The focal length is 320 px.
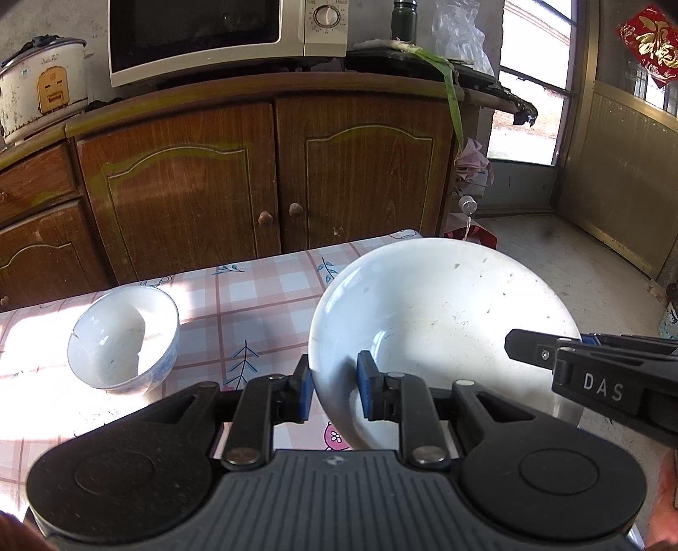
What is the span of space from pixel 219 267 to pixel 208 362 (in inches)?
6.43

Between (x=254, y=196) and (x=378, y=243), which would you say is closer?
(x=378, y=243)

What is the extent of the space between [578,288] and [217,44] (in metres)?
1.572

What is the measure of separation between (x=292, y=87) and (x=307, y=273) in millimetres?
313

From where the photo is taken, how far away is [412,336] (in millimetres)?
191

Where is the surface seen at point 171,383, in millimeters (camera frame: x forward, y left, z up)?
(282, 170, -95)

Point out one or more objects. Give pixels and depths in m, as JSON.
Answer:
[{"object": "small bowl", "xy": [123, 338], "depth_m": 0.287}, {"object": "counter", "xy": [263, 297], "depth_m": 0.384}]

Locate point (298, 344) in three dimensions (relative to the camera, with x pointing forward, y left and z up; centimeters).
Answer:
(33.3, 4.2, -5.8)

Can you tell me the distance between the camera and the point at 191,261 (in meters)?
0.588

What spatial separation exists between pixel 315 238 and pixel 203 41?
46.4 cm

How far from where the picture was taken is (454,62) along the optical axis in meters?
0.566

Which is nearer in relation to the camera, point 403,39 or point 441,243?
point 441,243

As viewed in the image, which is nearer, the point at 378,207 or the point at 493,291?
the point at 493,291

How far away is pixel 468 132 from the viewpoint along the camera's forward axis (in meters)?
1.039

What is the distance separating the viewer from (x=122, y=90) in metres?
0.646

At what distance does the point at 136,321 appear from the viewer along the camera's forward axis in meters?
0.300

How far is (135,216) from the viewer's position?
49.2 centimetres

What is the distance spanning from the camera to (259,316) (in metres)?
0.360
